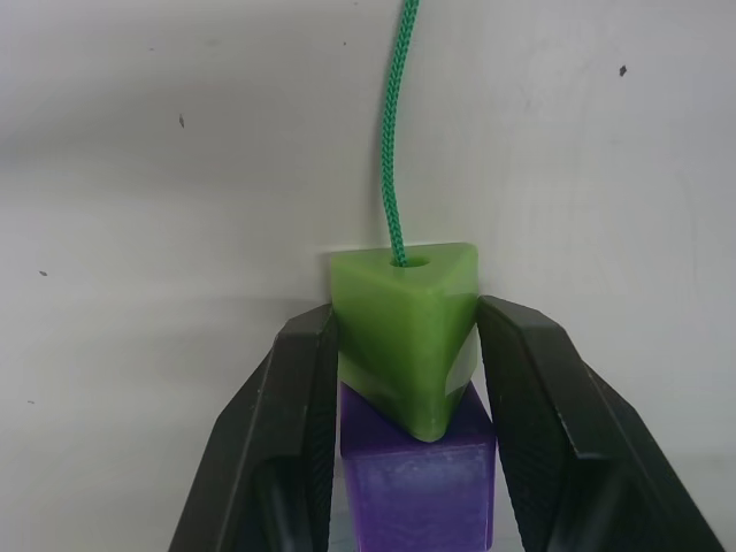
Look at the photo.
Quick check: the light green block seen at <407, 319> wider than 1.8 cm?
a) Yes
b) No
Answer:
a
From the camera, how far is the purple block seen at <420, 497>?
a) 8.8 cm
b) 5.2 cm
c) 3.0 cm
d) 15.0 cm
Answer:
a
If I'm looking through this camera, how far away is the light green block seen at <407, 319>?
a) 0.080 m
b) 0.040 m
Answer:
a
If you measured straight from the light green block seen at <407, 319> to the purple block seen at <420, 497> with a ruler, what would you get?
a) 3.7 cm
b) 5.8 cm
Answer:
a
